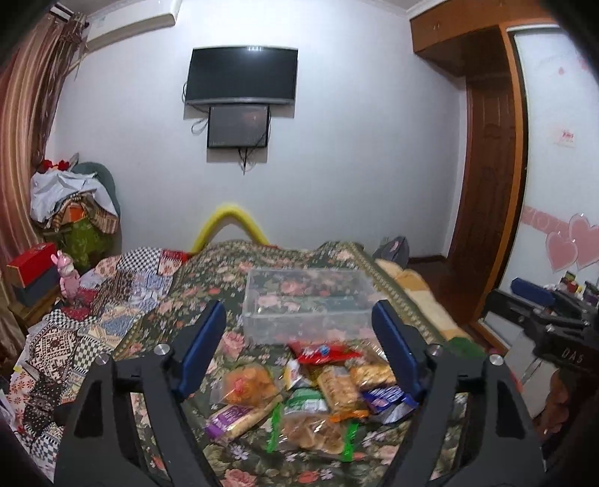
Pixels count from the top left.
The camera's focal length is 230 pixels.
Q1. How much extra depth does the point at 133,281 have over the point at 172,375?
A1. 72.3 cm.

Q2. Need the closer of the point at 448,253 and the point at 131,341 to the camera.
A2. The point at 131,341.

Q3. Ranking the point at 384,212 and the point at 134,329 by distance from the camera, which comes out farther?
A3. The point at 384,212.

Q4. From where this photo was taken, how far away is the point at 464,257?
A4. 183.4 cm.

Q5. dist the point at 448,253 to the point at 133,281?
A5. 260.5 cm.

